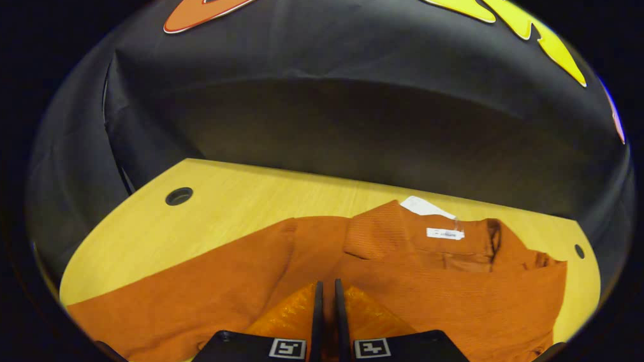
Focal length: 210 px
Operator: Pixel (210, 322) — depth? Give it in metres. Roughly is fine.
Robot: 0.11
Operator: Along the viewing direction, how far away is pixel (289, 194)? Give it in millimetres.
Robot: 294
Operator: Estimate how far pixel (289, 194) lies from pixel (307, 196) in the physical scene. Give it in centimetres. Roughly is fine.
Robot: 3
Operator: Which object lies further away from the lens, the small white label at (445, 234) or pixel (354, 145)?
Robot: pixel (354, 145)
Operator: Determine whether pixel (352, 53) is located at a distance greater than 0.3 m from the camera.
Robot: no
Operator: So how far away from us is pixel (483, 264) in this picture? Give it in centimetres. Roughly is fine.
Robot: 17
